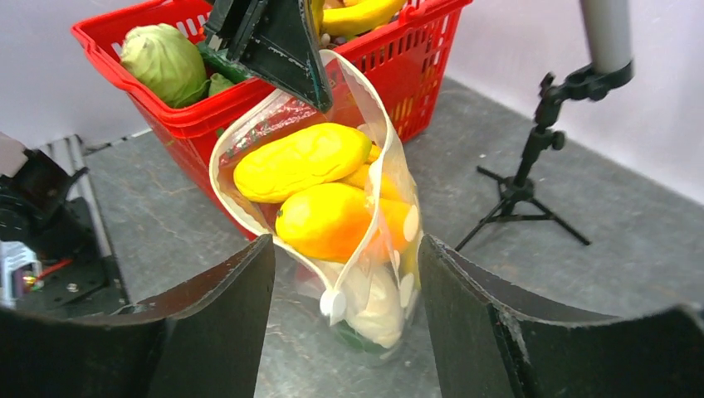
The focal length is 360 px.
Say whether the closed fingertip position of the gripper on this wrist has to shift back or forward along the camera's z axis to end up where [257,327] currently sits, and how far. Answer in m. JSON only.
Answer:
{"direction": "back", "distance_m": 0.029}

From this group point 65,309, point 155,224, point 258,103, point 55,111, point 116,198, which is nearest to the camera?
point 258,103

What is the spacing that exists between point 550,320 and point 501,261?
0.429 meters

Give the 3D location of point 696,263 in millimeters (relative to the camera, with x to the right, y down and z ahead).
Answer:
(429, 78, 442)

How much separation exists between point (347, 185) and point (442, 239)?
0.861ft

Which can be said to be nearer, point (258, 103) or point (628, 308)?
point (258, 103)

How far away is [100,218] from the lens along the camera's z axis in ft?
1.794

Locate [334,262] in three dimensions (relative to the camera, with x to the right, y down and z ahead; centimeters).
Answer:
(-1.1, 4.4, 25.5)

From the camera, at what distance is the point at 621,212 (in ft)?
1.646

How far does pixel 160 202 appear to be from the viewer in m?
0.564

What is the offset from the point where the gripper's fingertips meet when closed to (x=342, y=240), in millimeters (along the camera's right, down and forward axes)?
(-4, 11, 103)

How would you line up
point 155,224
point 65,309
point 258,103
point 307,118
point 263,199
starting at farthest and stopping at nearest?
point 155,224, point 65,309, point 258,103, point 307,118, point 263,199

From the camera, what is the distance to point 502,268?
45.1cm

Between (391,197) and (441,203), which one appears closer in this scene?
(391,197)

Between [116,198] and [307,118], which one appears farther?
[116,198]

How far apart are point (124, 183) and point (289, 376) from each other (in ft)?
1.444

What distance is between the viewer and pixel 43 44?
1.969 ft

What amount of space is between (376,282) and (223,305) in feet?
0.537

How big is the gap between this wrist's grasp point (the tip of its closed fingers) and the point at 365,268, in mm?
89

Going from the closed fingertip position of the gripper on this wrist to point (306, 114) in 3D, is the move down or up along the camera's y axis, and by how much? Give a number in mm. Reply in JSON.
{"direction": "up", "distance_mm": 91}

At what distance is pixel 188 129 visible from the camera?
299 millimetres

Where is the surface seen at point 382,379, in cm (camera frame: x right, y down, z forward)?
(3.3, 18.6, 37.0)

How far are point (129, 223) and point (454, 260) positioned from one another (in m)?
0.561

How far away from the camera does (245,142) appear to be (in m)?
0.293

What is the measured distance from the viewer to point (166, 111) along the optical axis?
0.296 metres

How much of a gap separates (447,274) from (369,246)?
125 millimetres

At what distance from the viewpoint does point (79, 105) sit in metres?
0.684
